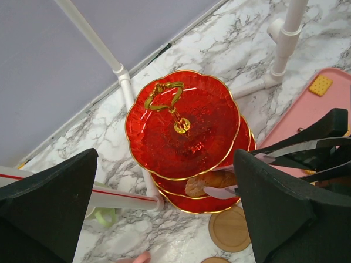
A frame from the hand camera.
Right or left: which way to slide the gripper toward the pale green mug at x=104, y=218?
left
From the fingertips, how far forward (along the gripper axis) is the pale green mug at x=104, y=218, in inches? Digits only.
2.9
